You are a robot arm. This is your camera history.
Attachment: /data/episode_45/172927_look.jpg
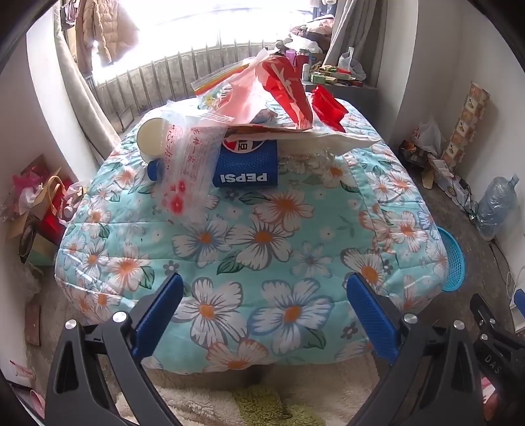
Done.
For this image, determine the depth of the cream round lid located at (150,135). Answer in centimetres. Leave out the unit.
21.0

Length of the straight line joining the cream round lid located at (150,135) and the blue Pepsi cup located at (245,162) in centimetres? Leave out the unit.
13.1

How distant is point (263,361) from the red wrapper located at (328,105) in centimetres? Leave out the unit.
32.8

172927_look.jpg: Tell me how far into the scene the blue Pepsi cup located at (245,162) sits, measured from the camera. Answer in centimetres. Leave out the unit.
20.9

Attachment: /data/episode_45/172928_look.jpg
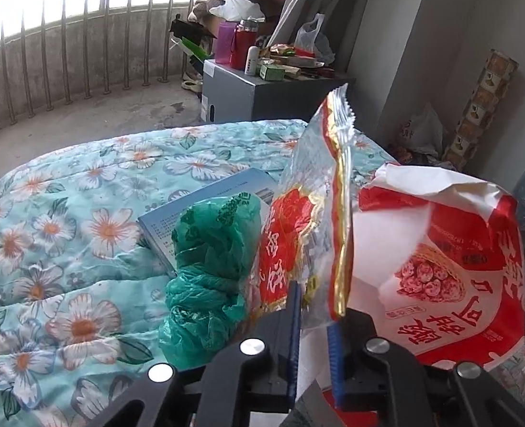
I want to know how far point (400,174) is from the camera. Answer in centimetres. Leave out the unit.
15.1

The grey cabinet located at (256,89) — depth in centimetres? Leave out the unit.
89.0

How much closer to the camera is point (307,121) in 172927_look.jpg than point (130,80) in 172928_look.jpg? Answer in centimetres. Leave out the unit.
166.6

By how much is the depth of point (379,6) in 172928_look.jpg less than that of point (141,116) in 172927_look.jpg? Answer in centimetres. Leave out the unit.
76.3

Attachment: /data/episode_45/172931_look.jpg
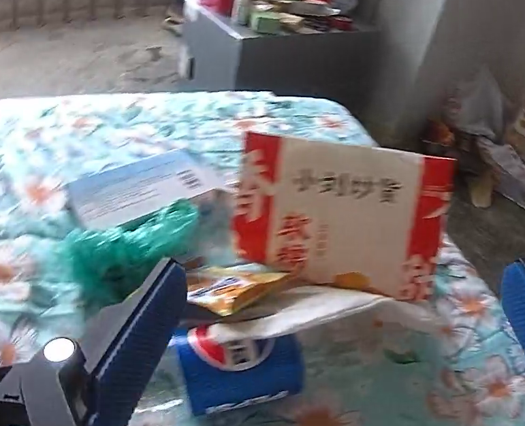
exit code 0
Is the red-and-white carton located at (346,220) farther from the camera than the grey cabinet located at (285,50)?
nope

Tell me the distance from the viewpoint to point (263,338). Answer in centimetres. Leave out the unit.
25.8

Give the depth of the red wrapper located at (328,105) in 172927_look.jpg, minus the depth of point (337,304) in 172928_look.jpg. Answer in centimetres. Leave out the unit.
16.8

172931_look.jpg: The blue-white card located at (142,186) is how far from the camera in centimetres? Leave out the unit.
38.8

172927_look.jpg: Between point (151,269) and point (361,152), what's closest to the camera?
point (151,269)

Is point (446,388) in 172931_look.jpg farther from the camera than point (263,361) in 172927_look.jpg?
yep

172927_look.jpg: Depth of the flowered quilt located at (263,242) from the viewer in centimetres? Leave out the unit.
20.5

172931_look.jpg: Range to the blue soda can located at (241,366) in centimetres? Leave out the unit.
25.4

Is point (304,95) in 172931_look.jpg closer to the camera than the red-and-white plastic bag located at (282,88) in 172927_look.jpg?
nope

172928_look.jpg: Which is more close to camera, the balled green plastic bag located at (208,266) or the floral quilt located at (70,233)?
balled green plastic bag

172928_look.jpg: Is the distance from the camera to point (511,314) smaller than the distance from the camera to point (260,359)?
nope

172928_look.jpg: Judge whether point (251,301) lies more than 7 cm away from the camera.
yep

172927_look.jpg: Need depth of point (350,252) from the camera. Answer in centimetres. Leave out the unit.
19.7

